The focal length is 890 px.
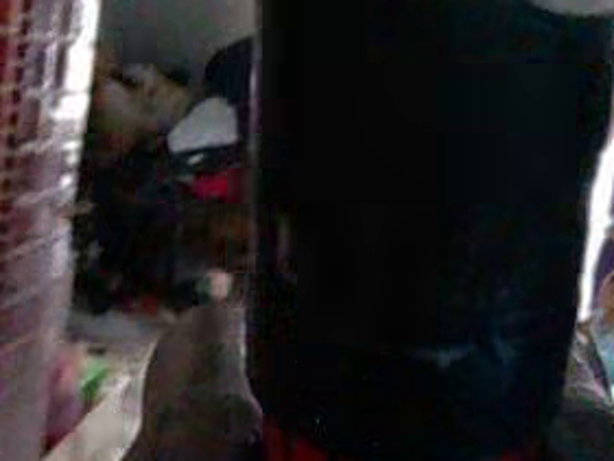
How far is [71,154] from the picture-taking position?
89.6 cm

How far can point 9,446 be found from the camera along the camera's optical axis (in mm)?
882

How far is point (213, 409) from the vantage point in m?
0.071

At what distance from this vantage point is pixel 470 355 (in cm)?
5.7

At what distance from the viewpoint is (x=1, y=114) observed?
736mm

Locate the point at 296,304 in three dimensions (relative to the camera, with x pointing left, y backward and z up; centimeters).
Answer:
(0.1, -5.9, -0.5)

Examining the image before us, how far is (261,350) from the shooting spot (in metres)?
0.063

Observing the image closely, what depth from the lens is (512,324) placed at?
0.057 meters

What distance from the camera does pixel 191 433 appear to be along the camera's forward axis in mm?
68

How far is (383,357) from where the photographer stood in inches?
2.23
